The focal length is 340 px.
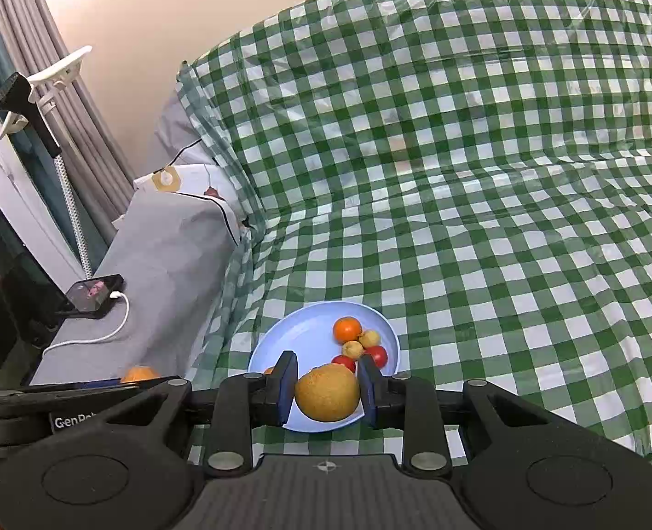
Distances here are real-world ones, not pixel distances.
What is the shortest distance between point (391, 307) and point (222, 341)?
24.8 centimetres

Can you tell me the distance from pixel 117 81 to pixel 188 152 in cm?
48.2

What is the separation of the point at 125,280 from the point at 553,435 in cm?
52.8

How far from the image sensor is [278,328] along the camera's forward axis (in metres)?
0.47

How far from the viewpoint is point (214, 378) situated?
43.8cm

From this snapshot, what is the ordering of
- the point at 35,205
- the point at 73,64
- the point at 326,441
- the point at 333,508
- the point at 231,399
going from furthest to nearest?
the point at 35,205, the point at 73,64, the point at 326,441, the point at 231,399, the point at 333,508

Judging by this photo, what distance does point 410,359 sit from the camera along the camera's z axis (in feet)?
1.30

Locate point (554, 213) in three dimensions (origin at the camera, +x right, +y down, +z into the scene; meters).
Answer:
(0.387, -0.092, 0.488)

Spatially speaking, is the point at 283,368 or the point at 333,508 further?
the point at 283,368

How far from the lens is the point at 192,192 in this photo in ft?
2.19

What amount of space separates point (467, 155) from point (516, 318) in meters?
0.40

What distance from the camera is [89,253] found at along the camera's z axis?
2.563 ft

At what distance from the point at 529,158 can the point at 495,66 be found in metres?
0.21

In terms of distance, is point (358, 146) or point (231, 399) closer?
point (231, 399)

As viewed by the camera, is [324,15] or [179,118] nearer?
[324,15]

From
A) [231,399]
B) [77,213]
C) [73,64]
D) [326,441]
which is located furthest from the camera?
[77,213]

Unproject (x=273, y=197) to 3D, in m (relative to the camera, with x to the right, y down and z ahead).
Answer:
(-0.114, -0.148, 0.739)

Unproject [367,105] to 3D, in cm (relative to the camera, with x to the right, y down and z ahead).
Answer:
(8.1, -31.7, 63.0)

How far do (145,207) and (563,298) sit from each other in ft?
2.31

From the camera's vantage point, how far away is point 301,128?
0.67 m

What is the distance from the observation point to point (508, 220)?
20.40 inches

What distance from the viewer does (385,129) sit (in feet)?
2.14

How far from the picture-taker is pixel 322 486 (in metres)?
0.05
